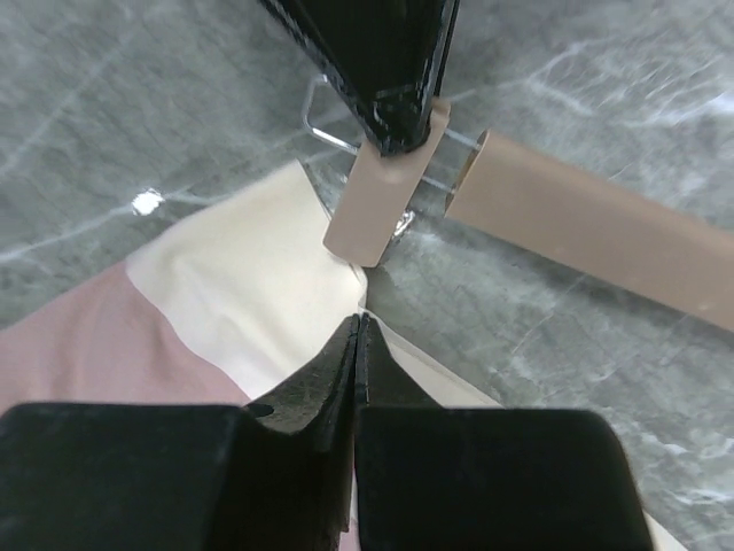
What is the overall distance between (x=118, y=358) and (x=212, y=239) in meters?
0.059

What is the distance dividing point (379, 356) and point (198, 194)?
0.367 ft

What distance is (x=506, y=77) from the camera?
0.178 metres

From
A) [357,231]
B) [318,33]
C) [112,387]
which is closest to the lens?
[318,33]

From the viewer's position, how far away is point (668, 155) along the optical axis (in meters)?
0.178

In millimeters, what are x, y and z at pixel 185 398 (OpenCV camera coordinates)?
(-74, 49, 175)

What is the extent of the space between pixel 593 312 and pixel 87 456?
18.2 centimetres

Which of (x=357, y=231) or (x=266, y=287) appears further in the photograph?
(x=266, y=287)

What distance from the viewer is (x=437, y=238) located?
17.8cm

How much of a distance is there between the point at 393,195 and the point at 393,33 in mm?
46

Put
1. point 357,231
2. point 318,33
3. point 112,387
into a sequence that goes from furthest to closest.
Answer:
point 112,387 > point 357,231 > point 318,33

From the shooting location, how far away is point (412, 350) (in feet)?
0.585

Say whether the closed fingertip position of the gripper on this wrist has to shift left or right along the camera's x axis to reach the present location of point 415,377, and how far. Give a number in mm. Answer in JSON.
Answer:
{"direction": "right", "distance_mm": 21}

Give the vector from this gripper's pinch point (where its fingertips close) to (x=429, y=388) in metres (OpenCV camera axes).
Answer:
(0.026, 0.027, 0.027)

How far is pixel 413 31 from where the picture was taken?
105 millimetres

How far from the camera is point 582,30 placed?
0.178 meters

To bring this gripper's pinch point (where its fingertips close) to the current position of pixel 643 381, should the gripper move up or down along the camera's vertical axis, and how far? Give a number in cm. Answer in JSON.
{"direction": "down", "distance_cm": 2.5}

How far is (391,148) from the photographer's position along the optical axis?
0.126m

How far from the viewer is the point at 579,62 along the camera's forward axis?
0.178 m

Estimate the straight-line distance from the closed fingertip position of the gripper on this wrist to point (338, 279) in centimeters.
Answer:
3.1

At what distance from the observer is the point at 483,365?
17.8cm

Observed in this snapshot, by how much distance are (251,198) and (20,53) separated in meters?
0.110

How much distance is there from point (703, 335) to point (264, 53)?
0.683ft

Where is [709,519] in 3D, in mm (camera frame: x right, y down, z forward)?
(134, 99, 179)

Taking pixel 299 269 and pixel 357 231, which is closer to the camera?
pixel 357 231

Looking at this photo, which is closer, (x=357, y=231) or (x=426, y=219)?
(x=357, y=231)

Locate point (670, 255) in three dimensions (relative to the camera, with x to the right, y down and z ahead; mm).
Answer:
(92, -6, 139)
